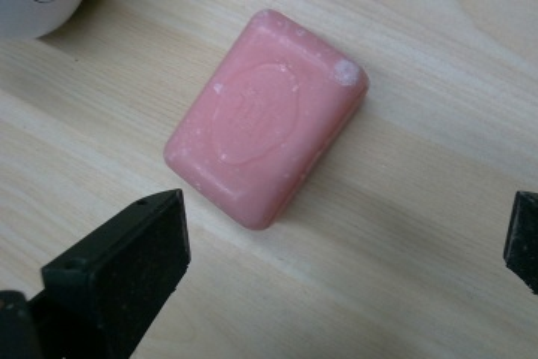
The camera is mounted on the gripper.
Operator: From this photo, how wide is the pink soap bar? Use meters. Tell me briefly.
Robot: Maybe 0.052 m.
Operator: how long is the pink soap bar
Use meters. Tell me briefly.
Robot: around 0.075 m
Operator: What's the z-distance of the pink soap bar from the camera? Use meters. Tell me briefly.
Robot: 0.122 m from the camera.
